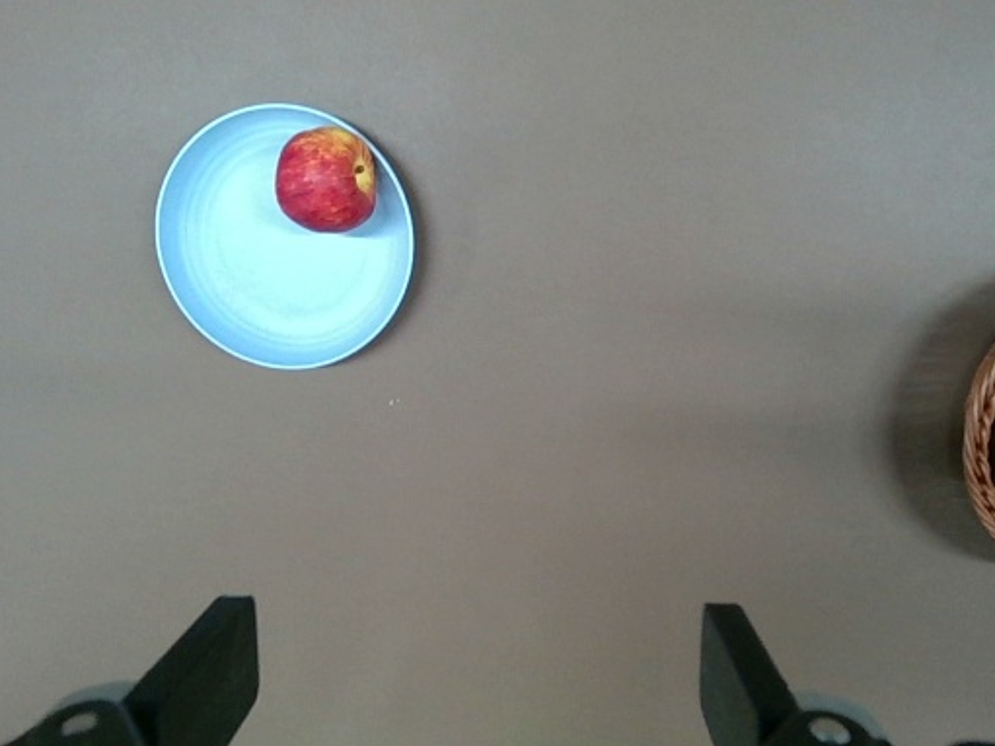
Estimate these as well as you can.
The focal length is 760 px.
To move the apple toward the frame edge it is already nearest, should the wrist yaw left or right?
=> right
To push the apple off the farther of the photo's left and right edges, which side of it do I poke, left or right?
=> left
